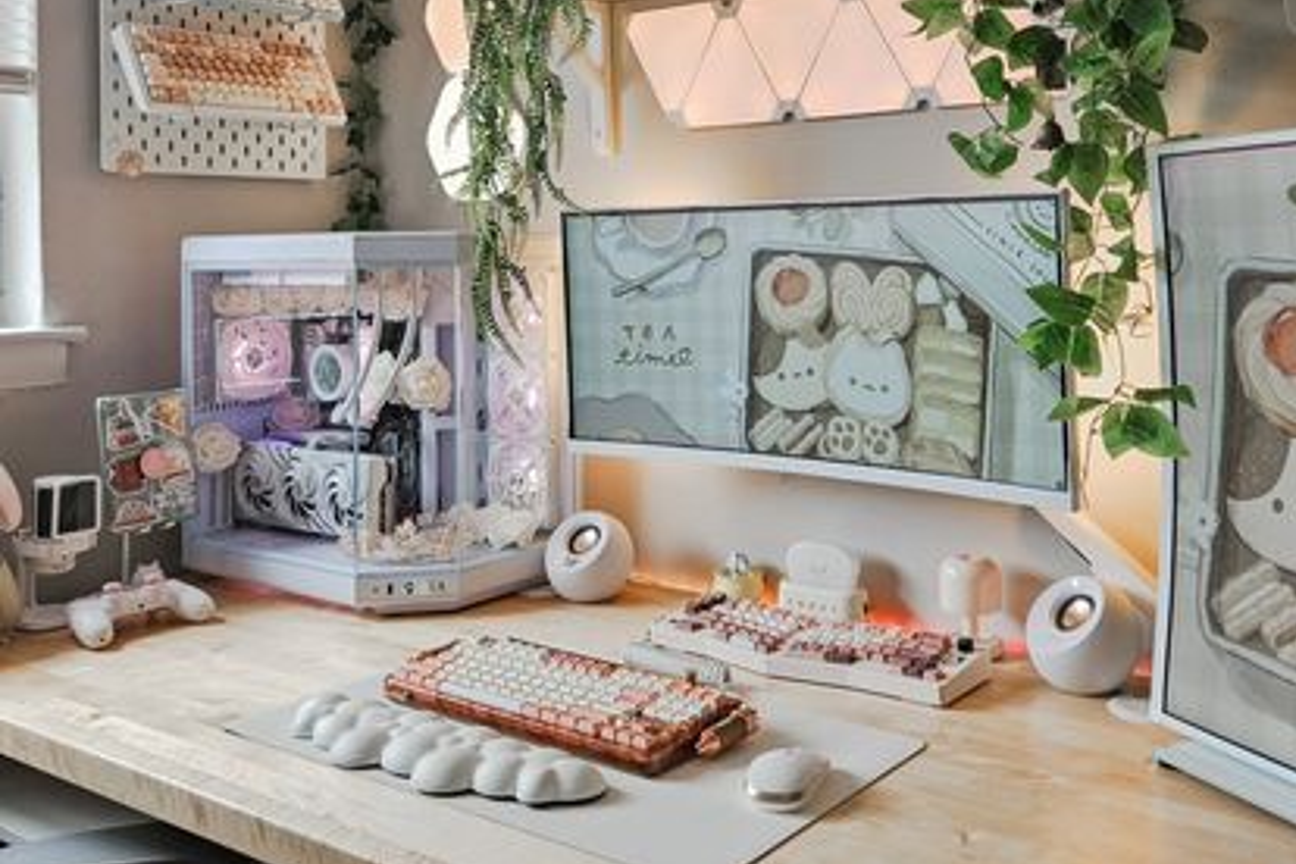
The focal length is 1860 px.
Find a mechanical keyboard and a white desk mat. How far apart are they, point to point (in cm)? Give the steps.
Mechanical keyboard: at (574, 702), depth ≈ 191.7 cm
White desk mat: at (665, 806), depth ≈ 173.4 cm
Offset across the image ≈ 11.4 cm
Depth offset = 191.7 - 173.4 = 18.3 cm
Total distance = sqrt(offset across the image^2 + depth offset^2) = sqrt(11.4^2 + 18.3^2) = 21.6 cm
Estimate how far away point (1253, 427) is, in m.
1.783
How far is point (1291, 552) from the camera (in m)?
1.731
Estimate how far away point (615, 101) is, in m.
2.543
